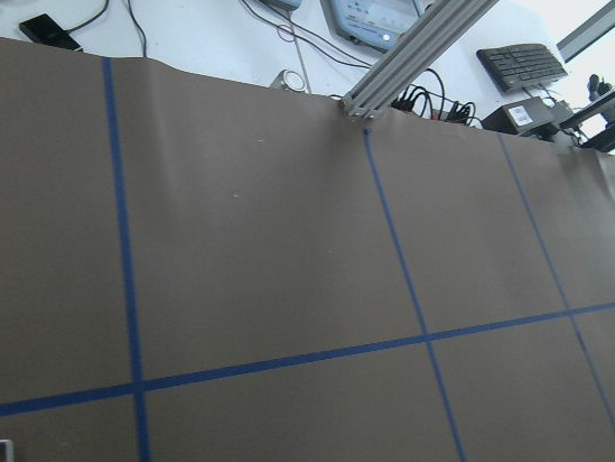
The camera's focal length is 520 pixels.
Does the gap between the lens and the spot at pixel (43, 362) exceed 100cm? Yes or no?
no

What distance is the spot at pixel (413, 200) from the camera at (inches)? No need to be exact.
I'd say 33in.

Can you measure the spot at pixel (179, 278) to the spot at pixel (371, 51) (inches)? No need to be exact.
31in or so.

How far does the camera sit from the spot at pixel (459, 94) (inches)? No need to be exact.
Estimated at 51in.

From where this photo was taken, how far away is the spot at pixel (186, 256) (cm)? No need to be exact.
It's about 59cm away.

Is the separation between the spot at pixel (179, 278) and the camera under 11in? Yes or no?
no

